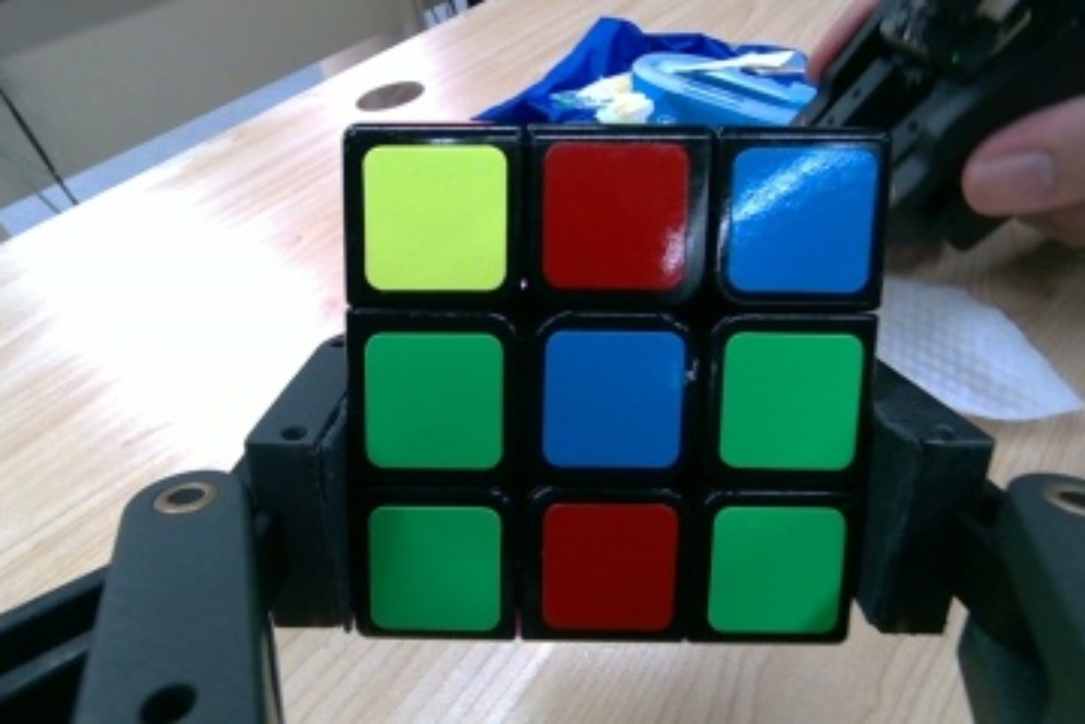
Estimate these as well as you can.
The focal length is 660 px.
Tell me if the colour-tiled puzzle cube near (616, 279) would slide into a 30 mm opening without touching the sides. Answer yes or no.
=> no
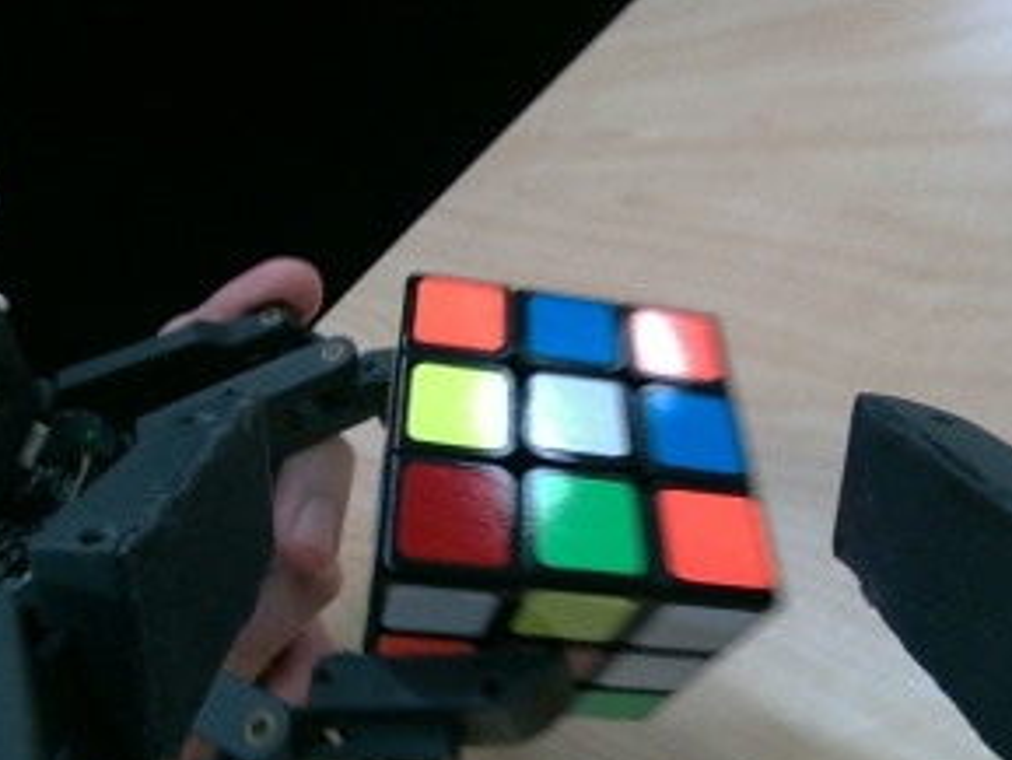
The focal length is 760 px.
Tell me if the cube near (572, 541) would slide into a 100 mm opening without touching the sides. Answer yes or no.
=> yes
